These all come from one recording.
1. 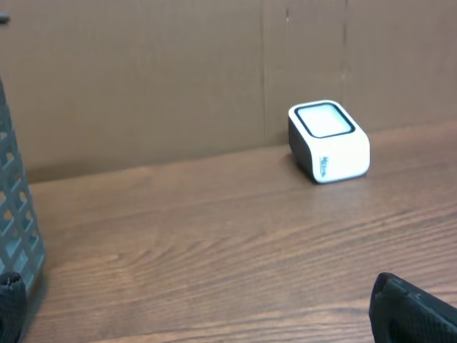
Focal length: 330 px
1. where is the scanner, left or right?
right
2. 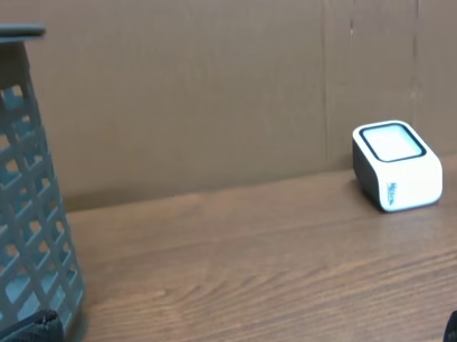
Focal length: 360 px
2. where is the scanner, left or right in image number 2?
right
